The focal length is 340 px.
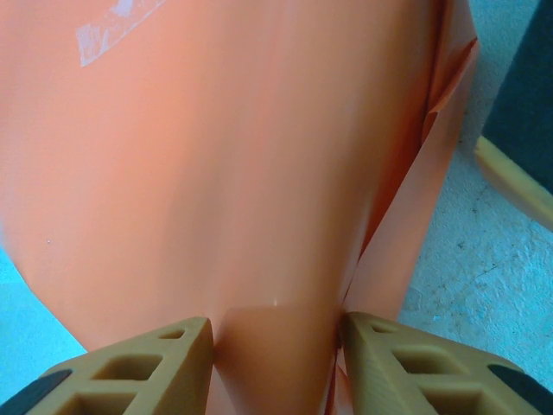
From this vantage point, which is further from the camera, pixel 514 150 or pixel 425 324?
pixel 425 324

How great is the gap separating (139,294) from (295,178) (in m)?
0.087

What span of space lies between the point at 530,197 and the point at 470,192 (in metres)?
0.052

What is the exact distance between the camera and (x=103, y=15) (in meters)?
0.158

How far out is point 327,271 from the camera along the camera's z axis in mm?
85

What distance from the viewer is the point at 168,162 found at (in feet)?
0.439

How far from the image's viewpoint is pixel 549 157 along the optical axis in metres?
0.064

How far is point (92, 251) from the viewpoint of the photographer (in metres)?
0.156

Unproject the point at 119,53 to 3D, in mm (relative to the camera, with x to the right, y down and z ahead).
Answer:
(-72, -71, 156)

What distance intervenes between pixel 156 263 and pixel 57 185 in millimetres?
89

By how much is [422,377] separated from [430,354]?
12mm

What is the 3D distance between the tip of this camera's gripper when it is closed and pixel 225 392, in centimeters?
2.3

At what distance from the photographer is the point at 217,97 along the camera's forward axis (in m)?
0.120

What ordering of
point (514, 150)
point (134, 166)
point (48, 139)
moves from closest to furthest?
point (514, 150) → point (134, 166) → point (48, 139)

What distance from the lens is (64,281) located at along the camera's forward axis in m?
0.165

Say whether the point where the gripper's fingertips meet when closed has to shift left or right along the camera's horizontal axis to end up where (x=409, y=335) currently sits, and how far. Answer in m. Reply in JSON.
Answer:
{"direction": "right", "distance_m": 0.030}

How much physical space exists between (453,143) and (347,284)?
69 millimetres

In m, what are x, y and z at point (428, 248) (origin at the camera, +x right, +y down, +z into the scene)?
(0.059, 0.017, 0.129)

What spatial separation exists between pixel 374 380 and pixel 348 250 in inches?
1.23

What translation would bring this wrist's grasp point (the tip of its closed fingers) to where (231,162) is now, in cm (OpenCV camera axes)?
(-1.5, -4.8, 1.7)

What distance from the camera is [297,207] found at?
3.39 inches

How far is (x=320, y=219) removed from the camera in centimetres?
8.5

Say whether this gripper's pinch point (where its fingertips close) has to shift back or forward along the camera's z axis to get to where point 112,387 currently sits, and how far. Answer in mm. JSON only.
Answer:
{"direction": "back", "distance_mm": 34}

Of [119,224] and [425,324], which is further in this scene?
[119,224]

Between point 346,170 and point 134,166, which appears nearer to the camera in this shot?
point 346,170

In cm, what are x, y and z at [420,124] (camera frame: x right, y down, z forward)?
(4.3, -2.4, 9.9)

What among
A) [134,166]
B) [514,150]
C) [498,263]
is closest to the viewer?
[514,150]
